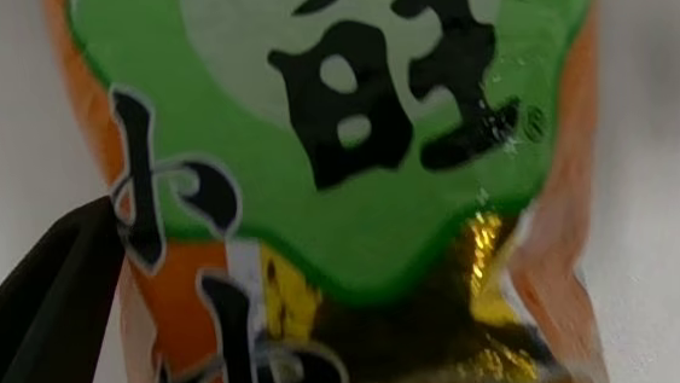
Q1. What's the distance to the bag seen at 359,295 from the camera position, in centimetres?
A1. 9.7 centimetres from the camera.

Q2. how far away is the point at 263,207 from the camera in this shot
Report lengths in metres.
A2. Close to 0.099 metres.

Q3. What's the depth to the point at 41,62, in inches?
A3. 5.7 inches from the camera.

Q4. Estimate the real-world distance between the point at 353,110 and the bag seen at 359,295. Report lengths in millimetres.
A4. I get 23 millimetres.

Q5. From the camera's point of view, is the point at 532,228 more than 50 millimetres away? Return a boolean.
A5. true

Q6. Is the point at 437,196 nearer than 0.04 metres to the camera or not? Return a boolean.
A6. false

